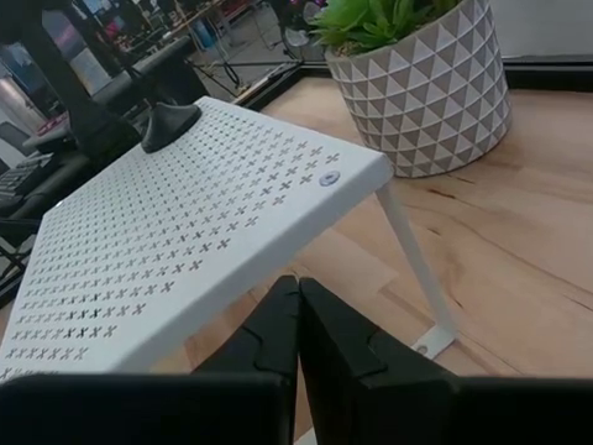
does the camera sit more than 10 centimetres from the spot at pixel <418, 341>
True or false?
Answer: true
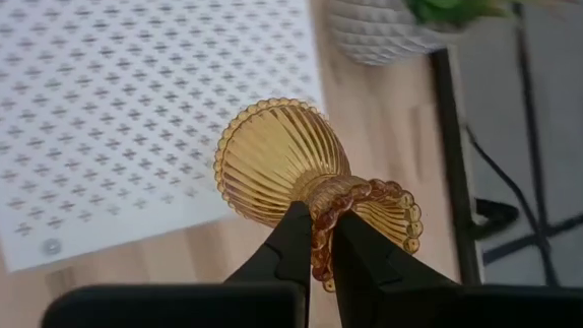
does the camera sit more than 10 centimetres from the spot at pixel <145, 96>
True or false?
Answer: true
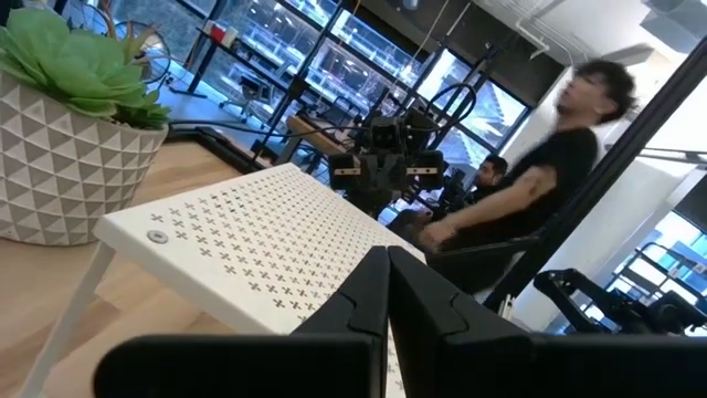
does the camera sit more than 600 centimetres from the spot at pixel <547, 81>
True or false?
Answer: false
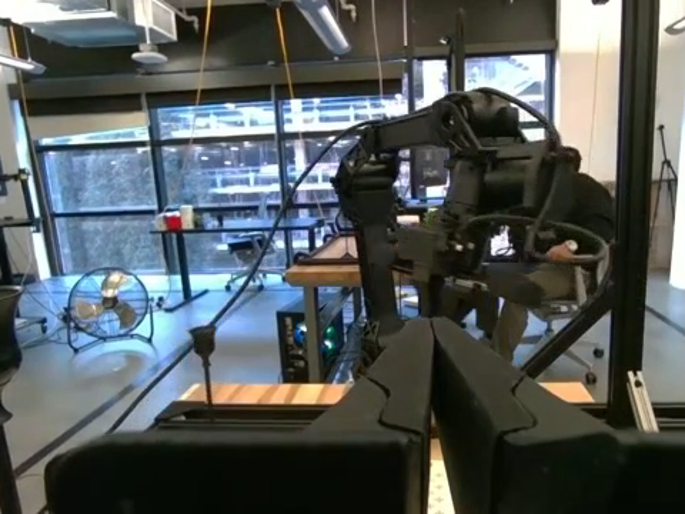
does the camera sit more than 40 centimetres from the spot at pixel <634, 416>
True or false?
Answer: true
